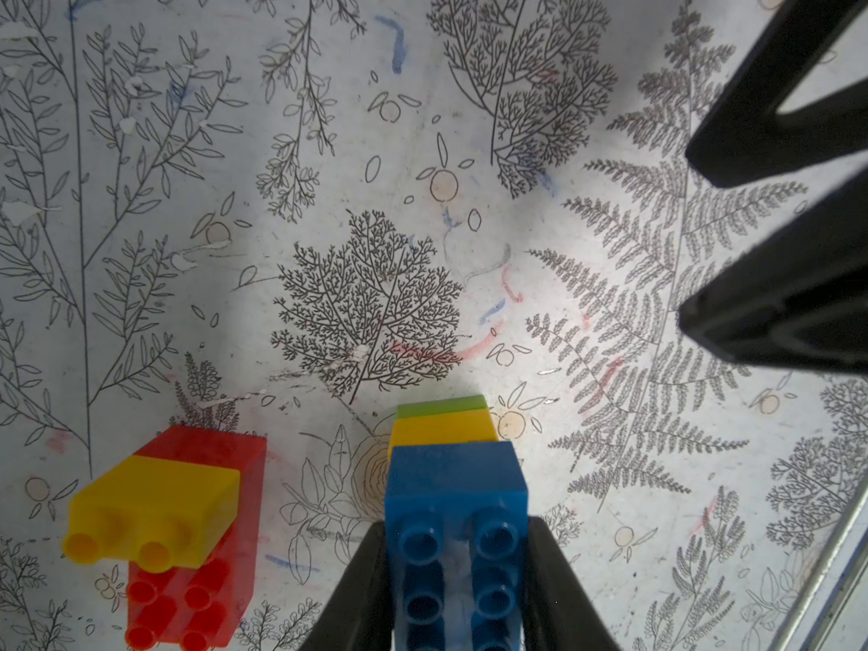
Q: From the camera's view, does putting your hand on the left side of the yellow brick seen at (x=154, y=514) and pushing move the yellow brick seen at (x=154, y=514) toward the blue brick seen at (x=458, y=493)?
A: yes
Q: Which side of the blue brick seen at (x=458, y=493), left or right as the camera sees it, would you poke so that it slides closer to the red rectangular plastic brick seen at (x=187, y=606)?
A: right
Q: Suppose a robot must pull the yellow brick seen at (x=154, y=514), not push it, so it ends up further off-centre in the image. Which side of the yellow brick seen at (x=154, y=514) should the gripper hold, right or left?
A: left
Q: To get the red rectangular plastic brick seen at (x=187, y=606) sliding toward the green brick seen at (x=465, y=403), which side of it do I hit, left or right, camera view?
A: left
